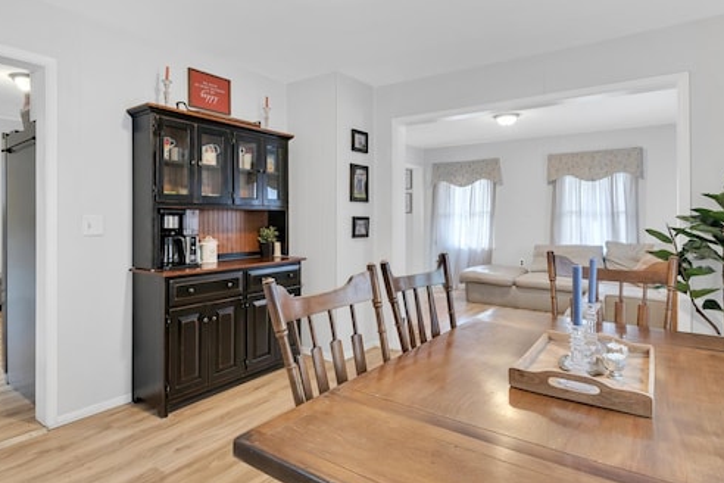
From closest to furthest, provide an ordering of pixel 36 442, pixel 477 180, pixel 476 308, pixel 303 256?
pixel 36 442, pixel 303 256, pixel 476 308, pixel 477 180

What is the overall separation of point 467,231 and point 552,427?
23.7 feet

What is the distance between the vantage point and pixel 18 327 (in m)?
2.96

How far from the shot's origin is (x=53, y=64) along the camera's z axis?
2.45 meters

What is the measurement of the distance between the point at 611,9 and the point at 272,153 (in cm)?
246

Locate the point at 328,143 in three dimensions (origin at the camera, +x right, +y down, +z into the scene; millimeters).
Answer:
(-291, -835, 3857)

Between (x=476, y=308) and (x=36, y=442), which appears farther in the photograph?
(x=476, y=308)

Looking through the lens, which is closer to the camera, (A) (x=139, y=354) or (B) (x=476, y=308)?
(A) (x=139, y=354)

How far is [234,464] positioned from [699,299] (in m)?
2.97

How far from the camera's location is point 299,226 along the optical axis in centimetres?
404

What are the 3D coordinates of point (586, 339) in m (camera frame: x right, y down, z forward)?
(0.63, 0.28, 1.39)

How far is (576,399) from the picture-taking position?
116 centimetres

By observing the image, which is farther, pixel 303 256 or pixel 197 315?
pixel 303 256

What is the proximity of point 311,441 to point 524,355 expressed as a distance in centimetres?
81

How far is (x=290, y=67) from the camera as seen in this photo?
365cm

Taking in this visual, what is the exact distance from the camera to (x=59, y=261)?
8.32 ft

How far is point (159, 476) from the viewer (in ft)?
6.97

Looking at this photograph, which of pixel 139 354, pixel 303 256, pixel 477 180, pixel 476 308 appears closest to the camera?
pixel 139 354

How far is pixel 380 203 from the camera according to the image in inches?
168

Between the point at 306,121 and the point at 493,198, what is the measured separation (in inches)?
183

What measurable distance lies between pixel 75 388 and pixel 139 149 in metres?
1.52

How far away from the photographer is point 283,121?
4091 millimetres

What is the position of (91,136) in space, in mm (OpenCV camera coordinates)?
(-1663, -649, 2658)
